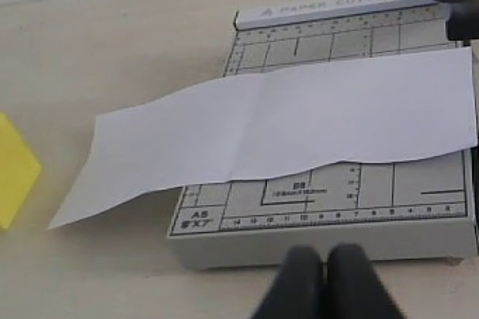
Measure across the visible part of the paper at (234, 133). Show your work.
True size ≈ 27.7 cm
Edges: (87, 161), (473, 90)
Size in the image = sqrt((473 - 87)^2 + (161 - 90)^2) = 392 px
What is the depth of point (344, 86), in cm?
46.5
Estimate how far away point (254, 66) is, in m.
0.512
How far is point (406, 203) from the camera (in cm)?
38.3
